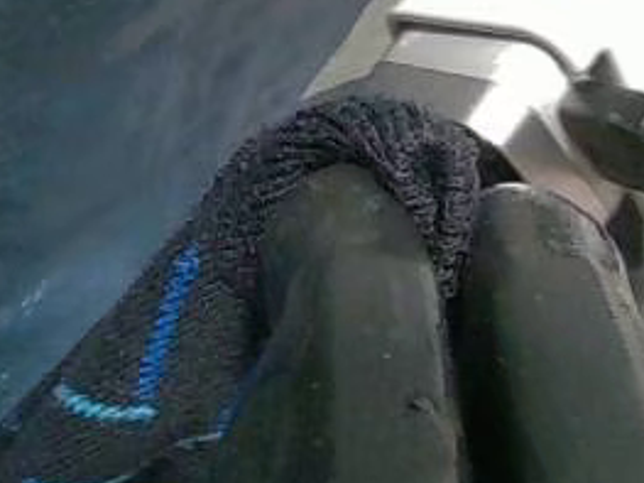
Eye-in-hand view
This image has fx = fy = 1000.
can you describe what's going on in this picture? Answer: a dark knitted piece of fabric with blue stitched lines is bunched up around one of two dark, rounded gripper fingers. there's a smooth dark blue surface on the left, and a bright, washed-out area with some grey shapes at the top right.
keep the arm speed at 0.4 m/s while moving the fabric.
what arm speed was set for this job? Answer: 0.4 m/s
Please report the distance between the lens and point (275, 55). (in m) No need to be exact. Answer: 0.36 meters
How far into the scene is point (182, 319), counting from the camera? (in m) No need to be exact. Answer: 0.10 meters
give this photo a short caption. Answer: knitted fabric at a gripper's fingertips
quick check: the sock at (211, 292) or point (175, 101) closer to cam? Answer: The sock at (211, 292)
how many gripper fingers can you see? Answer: two
